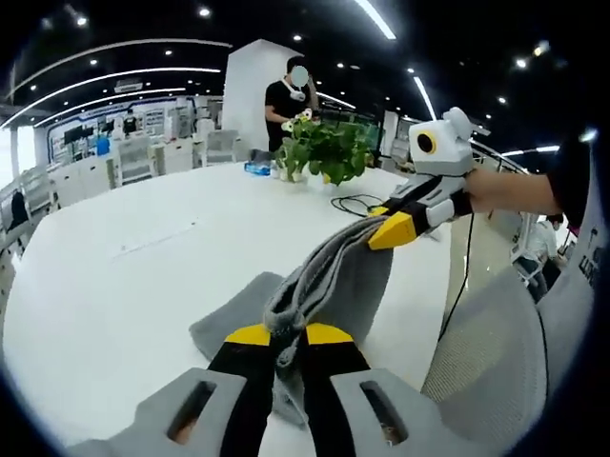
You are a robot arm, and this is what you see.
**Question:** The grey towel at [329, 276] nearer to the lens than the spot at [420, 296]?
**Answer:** yes

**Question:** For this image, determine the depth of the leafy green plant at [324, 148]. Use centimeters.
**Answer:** That's 68.7 centimeters.

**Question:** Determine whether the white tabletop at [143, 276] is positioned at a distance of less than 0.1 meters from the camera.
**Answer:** no

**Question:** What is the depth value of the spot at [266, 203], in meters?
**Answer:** 0.653 meters from the camera.

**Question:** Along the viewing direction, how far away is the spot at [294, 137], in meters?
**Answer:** Estimated at 0.776 meters.

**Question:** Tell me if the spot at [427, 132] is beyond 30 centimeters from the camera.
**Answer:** no

